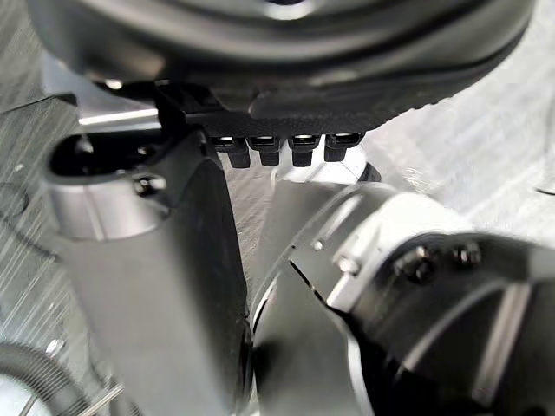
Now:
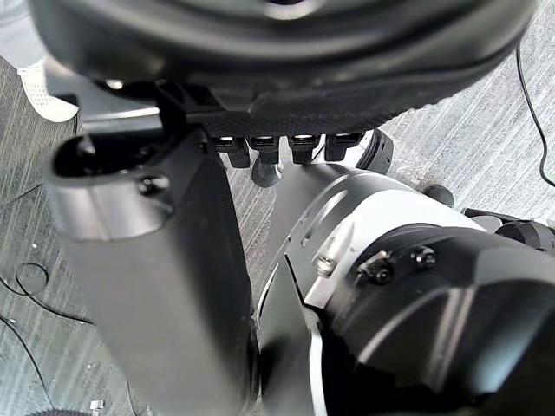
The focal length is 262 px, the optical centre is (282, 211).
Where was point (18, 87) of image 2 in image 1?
out of view
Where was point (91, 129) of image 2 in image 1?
on the gripper
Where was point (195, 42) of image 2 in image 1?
on the gripper
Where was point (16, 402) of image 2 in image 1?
out of view
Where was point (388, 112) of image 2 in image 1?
on the gripper
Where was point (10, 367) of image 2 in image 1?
out of view
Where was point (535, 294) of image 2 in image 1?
out of view
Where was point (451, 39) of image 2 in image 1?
on the gripper
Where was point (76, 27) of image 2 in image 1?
on the gripper
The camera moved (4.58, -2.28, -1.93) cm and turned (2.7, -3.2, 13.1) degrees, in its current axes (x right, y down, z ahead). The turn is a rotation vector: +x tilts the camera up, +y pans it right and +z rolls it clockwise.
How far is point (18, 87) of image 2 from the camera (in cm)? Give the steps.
In image 1: out of view, so can't triangulate
Estimated depth ≈ 59.1 cm
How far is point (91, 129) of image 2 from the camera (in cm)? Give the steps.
In image 1: it moves with the camera, so can't triangulate
Estimated depth ≈ 5.0 cm
